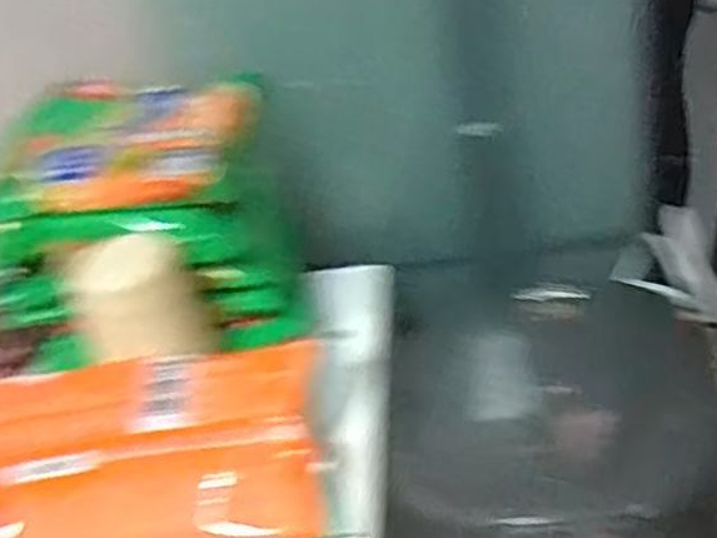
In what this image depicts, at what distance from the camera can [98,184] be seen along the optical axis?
60.6 centimetres

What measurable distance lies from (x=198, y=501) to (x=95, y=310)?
14.3 cm

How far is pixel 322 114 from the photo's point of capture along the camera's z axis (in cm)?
87.9

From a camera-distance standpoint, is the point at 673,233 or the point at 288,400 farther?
the point at 673,233

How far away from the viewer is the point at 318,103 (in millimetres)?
883

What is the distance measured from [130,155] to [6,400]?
168mm

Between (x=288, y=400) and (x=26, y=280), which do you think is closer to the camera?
(x=288, y=400)

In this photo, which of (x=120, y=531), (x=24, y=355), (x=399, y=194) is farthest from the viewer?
(x=399, y=194)

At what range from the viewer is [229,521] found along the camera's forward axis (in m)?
0.539

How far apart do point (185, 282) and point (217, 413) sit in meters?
0.094

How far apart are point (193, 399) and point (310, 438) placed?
0.075 m

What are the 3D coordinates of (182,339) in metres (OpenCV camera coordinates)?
(-0.112, 0.046, 0.621)

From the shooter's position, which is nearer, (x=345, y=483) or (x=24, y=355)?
(x=345, y=483)

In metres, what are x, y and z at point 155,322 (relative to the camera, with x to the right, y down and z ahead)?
(-0.123, 0.033, 0.599)

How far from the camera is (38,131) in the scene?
2.222 ft

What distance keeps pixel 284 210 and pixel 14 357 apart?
22.0 centimetres

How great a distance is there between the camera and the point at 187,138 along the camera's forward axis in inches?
24.23

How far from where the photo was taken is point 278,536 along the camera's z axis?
53.2 centimetres

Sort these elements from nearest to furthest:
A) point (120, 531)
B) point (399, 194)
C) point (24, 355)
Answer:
point (120, 531) < point (24, 355) < point (399, 194)

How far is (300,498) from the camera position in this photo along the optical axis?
0.531m

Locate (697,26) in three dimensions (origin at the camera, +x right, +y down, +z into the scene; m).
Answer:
(0.240, -0.174, 0.600)

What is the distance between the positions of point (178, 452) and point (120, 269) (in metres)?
0.125

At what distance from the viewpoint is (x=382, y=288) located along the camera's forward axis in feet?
2.529
